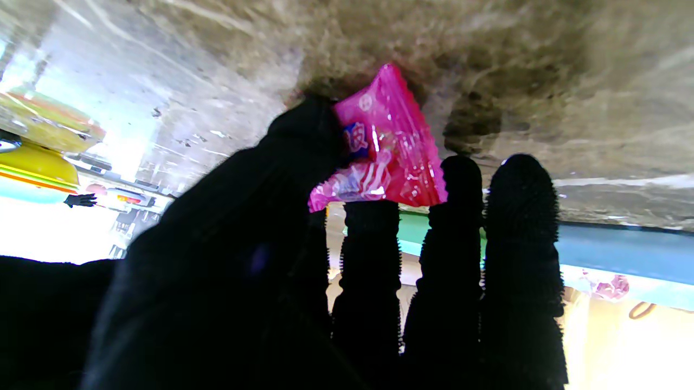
Of the surface at 195,170 and the surface at 232,81, the one in front from the camera's view is the surface at 232,81.
From the camera's viewpoint, the closer of the surface at 422,71 and the surface at 164,97 is the surface at 422,71.
Looking through the camera, the surface at 526,264 is about 8 centimetres away.
In camera coordinates, the surface at 423,93 has a depth of 8 centimetres.
Relative to the camera, the surface at 297,122 sits at a depth of 8 centimetres.
The surface at 232,81 and the surface at 297,122 are 4 centimetres apart.
